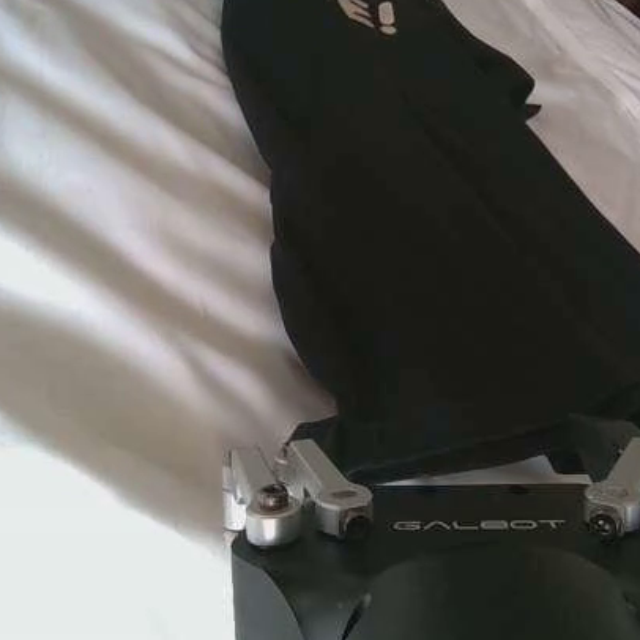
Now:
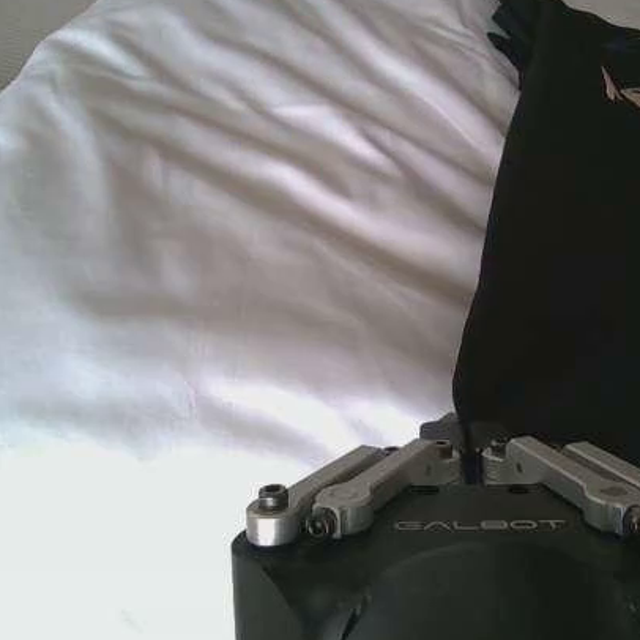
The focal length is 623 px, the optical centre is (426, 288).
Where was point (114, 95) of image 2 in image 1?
out of view
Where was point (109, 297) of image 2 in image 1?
out of view
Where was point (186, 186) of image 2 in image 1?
out of view
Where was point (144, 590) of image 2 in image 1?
out of view
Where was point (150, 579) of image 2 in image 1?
out of view
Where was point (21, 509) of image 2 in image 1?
out of view
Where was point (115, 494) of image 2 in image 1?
out of view
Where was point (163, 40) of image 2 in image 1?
out of view
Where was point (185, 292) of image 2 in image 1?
out of view
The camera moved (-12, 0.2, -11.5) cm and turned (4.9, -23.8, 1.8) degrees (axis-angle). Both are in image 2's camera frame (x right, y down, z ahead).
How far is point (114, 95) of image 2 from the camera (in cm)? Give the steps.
Same point in image 1: out of view, so can't triangulate
Depth ≈ 35.7 cm
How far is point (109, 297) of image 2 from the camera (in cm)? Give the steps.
Same point in image 1: out of view, so can't triangulate
Depth ≈ 24.8 cm
